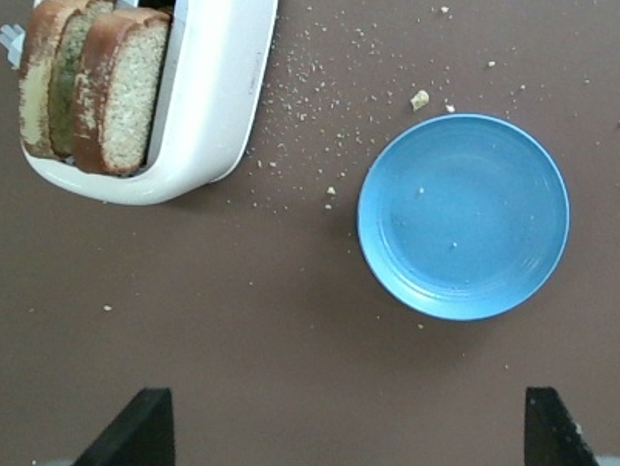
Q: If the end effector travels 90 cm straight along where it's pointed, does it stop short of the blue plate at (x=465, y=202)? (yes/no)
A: no
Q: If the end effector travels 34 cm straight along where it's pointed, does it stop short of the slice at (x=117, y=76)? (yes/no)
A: no
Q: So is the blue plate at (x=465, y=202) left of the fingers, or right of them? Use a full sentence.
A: To reach the blue plate at (x=465, y=202), the hand has to go right.
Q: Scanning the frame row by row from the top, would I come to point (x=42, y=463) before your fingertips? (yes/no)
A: No.
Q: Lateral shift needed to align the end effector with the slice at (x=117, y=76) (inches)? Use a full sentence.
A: Laterally, the slice at (x=117, y=76) lies away from the gripper tips by 5.8 in to the left.
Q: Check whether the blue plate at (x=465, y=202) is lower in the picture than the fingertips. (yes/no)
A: No.
